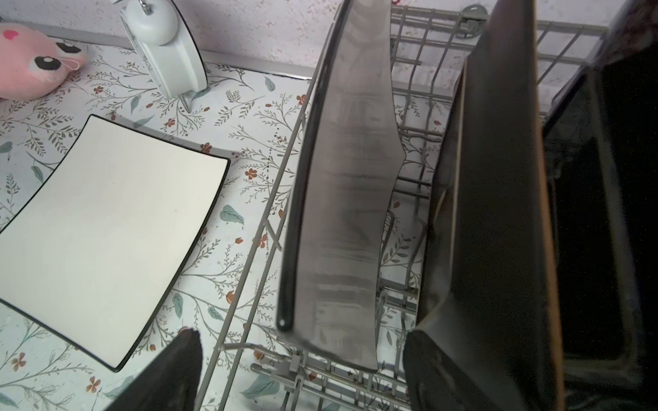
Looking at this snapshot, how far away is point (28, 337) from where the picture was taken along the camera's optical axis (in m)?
0.260

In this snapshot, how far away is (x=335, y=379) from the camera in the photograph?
252 millimetres

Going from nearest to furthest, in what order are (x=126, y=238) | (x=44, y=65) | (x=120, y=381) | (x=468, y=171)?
(x=468, y=171) < (x=120, y=381) < (x=126, y=238) < (x=44, y=65)

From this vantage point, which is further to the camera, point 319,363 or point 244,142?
point 244,142

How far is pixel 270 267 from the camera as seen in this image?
294mm

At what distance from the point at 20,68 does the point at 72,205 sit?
196mm

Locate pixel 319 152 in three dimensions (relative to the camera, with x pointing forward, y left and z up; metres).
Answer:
(0.089, 0.003, 0.016)

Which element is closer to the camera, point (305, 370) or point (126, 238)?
point (305, 370)

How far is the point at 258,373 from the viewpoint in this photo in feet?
0.840

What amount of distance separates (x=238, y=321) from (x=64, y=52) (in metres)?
0.448

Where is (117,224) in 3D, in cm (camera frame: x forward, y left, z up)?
(30.1, 24.6, -2.1)

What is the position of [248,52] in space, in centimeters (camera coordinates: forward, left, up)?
(43.1, 13.2, 23.6)

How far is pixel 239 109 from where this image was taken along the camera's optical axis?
370mm

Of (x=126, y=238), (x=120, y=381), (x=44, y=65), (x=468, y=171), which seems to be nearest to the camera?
(x=468, y=171)

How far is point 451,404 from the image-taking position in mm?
72

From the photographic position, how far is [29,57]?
0.319 meters

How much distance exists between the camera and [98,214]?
30.3 centimetres

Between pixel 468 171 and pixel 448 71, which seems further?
pixel 448 71

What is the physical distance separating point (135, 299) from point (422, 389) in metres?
0.292

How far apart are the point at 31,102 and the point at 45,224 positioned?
0.720 ft

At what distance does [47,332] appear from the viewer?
0.862 feet

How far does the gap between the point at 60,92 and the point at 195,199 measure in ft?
1.024

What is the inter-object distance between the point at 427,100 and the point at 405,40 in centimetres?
7.8
